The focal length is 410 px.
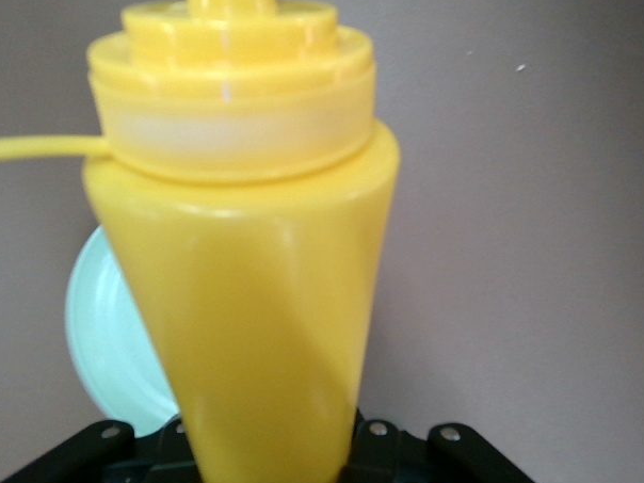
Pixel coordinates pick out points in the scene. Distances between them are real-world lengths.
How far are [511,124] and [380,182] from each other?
101mm

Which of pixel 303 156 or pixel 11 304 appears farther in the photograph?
pixel 11 304

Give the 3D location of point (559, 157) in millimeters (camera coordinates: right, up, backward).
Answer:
(161, 57, -280)

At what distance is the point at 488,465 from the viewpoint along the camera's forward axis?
9.9 cm

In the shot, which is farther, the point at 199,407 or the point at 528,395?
the point at 528,395

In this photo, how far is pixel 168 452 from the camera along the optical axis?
102 millimetres

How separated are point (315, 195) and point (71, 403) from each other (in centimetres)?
35.0

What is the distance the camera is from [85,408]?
33.5 cm

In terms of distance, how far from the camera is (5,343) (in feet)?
1.108

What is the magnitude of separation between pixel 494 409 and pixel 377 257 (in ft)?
0.474

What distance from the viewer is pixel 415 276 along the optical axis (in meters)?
0.297

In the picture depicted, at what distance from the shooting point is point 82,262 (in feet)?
0.975

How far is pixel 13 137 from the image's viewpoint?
322 millimetres

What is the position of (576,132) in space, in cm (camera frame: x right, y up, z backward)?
(17.2, 7.3, -27.7)

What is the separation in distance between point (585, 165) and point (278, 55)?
275mm

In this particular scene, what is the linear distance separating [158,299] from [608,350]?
0.319 m

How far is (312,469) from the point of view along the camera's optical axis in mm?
89

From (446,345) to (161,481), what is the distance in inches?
9.73

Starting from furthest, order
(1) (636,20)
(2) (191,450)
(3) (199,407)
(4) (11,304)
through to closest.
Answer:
(4) (11,304)
(1) (636,20)
(2) (191,450)
(3) (199,407)

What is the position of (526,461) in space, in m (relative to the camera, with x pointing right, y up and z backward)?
(0.149, -0.161, -0.298)

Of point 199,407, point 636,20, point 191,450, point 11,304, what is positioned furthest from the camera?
point 11,304

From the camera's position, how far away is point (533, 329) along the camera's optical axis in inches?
11.44

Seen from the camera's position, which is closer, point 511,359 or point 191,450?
point 191,450
